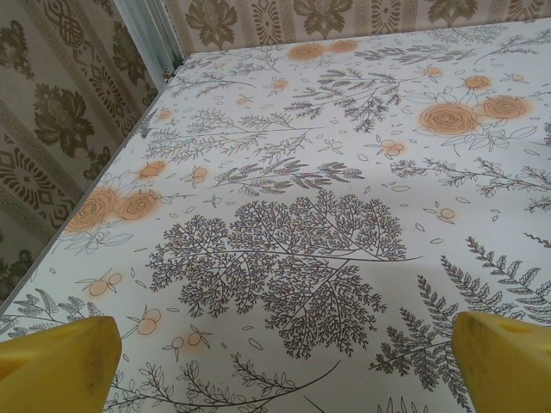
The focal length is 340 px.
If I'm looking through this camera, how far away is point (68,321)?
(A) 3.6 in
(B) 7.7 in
B
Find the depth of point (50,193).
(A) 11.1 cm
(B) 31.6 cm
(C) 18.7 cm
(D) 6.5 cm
B
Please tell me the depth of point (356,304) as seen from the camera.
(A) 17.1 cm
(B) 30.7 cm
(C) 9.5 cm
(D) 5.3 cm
A
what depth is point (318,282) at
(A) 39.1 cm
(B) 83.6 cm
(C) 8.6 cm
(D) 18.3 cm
D
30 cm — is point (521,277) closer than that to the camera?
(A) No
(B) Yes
B
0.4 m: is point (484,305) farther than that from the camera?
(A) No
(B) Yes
A
